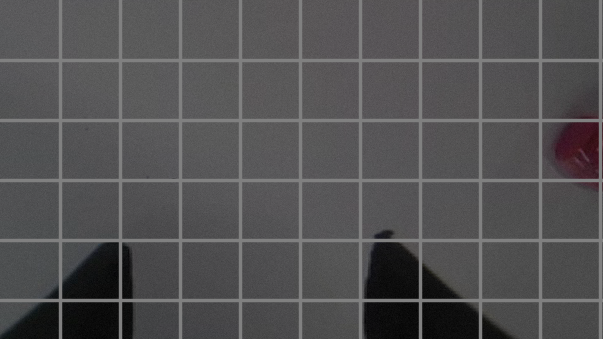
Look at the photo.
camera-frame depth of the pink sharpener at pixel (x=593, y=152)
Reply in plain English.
346 mm from the camera.

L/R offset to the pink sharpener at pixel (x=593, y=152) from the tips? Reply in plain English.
Probably 193 mm to the right.

